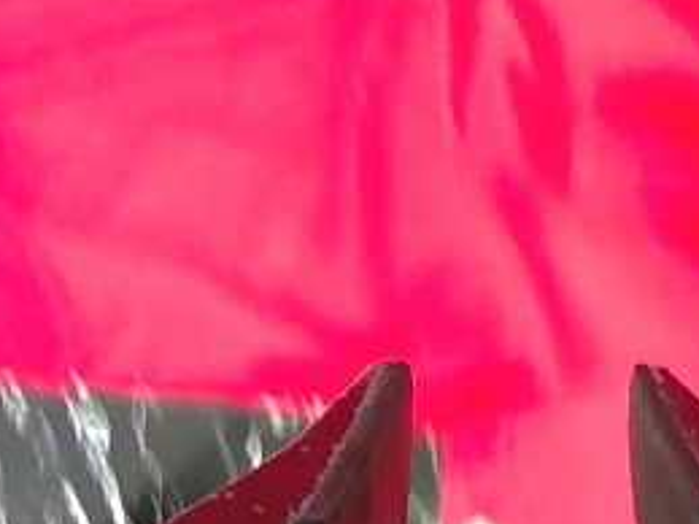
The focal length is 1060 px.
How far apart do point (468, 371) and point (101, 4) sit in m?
0.203

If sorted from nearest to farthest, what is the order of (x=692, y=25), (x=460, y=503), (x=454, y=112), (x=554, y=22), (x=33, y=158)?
(x=692, y=25), (x=554, y=22), (x=454, y=112), (x=460, y=503), (x=33, y=158)

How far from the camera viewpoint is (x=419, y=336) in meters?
0.415

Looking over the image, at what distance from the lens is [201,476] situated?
54.0cm

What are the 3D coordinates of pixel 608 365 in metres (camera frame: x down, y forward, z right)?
(0.038, 0.374, 0.094)

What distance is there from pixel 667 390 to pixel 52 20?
380 mm

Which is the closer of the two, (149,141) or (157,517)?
(149,141)

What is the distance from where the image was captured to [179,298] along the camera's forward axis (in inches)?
18.97

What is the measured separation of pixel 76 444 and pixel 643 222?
0.355m

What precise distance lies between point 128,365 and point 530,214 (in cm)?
23.8

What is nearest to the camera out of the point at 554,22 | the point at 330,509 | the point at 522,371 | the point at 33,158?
the point at 330,509

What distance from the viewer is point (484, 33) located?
34.2cm

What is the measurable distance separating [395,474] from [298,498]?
3.3cm

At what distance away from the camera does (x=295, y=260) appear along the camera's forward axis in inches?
17.11

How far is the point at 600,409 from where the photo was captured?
1.262 ft

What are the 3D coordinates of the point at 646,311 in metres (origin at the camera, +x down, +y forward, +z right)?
(0.017, 0.355, 0.102)

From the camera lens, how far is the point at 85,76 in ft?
1.498

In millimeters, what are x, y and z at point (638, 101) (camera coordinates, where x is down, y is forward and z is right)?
(-50, 318, 89)

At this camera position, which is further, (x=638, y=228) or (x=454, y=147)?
(x=454, y=147)

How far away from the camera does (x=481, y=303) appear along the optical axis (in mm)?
394

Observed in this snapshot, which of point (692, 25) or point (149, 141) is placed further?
point (149, 141)

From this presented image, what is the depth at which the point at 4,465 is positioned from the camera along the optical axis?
629 mm

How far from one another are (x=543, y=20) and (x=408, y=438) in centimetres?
21.5
